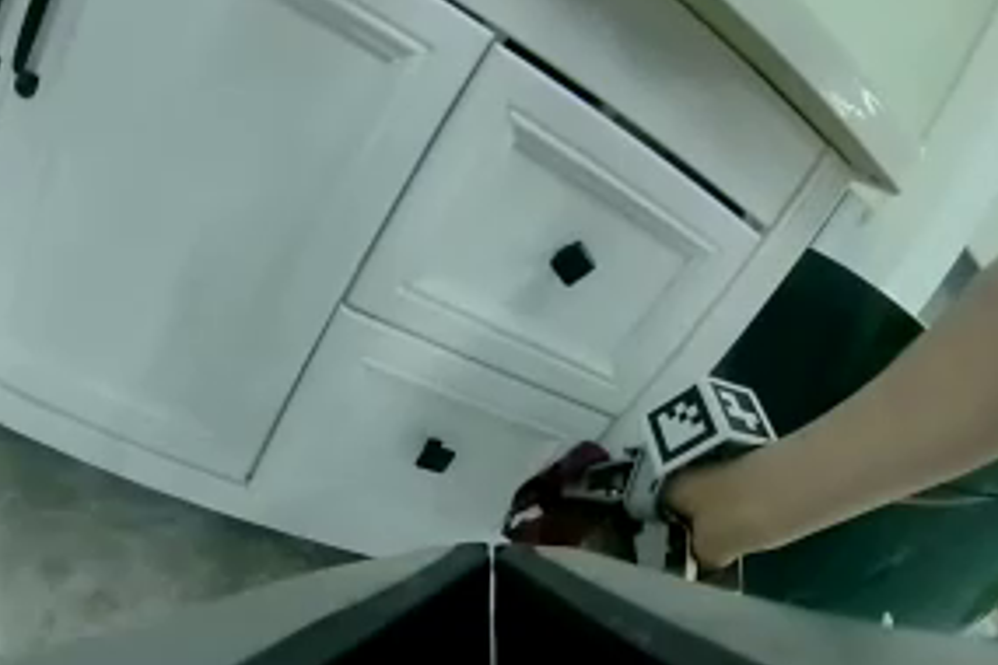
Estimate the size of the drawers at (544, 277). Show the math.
Physical size ≈ 21.4 cm
Edges: (494, 364), (629, 135)
Size in pixels = √((629 − 494)² + (364 − 135)²) = 266 px
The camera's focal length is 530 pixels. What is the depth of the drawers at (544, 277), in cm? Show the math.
Depth = focal length × physical size ÷ size in pixels = 530 × 21.4 ÷ 266 = 42.6 cm
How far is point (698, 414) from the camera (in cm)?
38.5
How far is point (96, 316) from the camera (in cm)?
36.2
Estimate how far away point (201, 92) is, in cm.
31.3
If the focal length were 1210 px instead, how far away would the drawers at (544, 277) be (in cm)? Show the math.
Depth = focal length × physical size ÷ size in pixels = 1210 × 21.4 ÷ 266 = 97.3 cm
